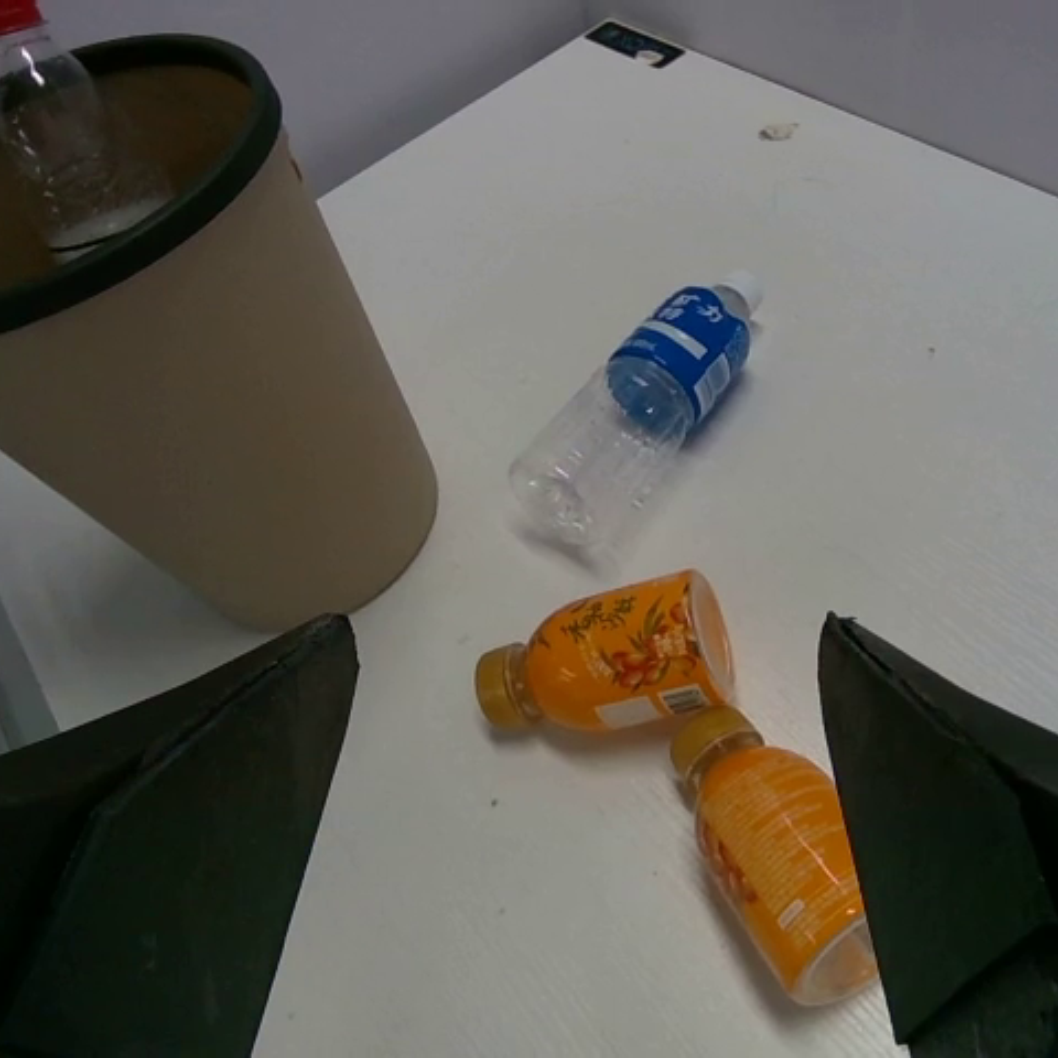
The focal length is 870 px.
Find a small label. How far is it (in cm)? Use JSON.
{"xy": [693, 336], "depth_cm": 49.0}
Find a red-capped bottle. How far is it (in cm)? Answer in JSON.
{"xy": [84, 175], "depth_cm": 38.0}
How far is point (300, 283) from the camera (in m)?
0.363
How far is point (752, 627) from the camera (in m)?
0.450
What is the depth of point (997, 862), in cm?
8.0
